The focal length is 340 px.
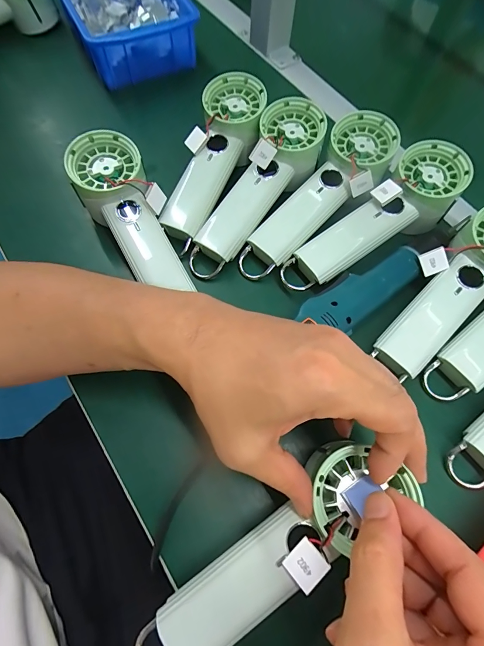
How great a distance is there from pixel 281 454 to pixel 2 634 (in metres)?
0.257

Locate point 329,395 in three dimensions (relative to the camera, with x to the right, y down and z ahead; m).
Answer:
(0.040, 0.033, 0.155)

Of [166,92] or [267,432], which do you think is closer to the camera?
[267,432]

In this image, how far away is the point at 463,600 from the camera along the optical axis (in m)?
0.138

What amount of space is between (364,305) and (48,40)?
564mm

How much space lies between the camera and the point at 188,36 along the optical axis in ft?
1.288

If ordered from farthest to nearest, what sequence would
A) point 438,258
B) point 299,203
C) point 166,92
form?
point 166,92 → point 299,203 → point 438,258

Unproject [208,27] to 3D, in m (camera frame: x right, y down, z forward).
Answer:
(-0.040, -0.354, 0.403)

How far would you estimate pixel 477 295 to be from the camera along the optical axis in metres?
0.280

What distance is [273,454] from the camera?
0.182 metres

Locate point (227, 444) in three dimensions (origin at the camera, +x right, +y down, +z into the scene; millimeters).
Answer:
(-7, 62, 173)

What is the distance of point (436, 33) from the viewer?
66.1cm

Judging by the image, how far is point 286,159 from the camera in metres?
0.321

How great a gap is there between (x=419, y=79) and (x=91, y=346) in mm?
880

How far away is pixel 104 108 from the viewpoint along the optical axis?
0.605 m

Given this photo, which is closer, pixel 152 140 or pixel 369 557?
pixel 369 557

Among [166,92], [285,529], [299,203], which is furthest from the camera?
[166,92]

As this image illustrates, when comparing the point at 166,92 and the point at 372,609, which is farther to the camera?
the point at 166,92

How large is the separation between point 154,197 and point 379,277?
209mm

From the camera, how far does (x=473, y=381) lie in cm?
26.6

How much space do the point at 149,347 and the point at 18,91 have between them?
1.750 feet

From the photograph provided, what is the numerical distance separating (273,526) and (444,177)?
12.73 inches

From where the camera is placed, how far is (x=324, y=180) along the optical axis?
321 mm
